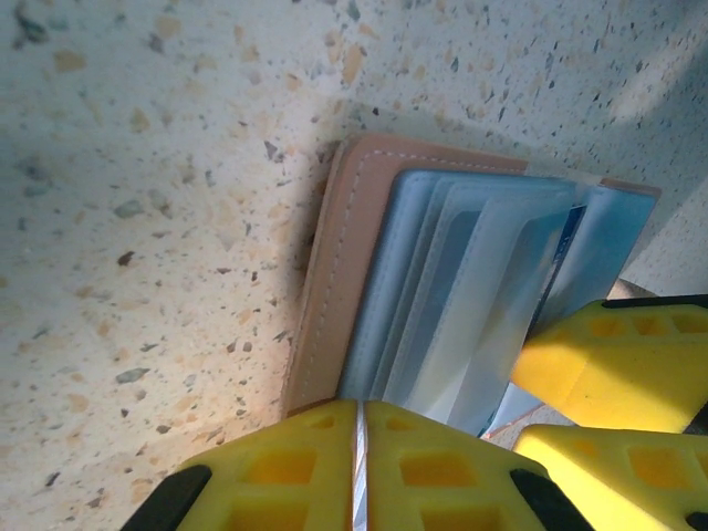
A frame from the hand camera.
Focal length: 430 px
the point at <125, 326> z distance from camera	62 mm
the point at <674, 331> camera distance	129 mm
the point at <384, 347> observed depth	104 mm
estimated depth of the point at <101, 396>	65 mm
